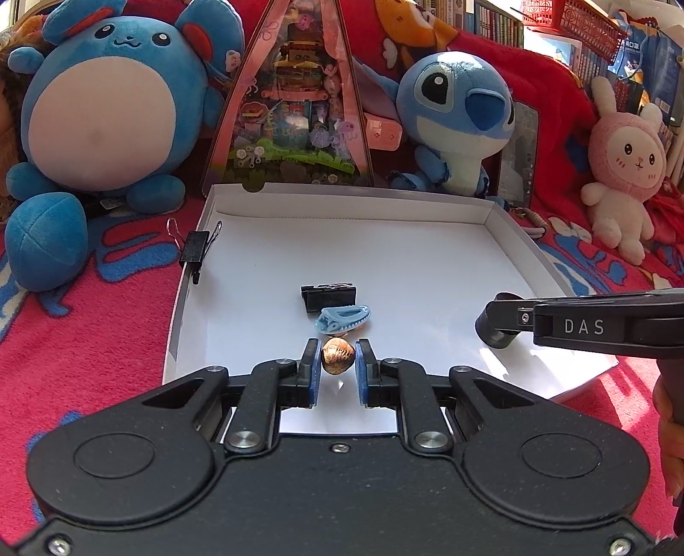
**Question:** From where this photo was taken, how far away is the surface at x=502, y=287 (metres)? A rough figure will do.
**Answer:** 0.27 metres

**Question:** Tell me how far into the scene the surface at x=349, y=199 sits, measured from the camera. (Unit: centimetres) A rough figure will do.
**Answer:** 30 centimetres

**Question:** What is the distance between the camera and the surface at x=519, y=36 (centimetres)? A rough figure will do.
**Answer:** 36 centimetres

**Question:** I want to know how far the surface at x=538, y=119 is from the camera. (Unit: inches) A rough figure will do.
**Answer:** 15 inches

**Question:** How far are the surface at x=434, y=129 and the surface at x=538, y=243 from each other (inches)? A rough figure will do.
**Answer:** 8 inches

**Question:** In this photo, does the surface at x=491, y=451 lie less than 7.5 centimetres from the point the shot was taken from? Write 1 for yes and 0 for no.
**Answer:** 1

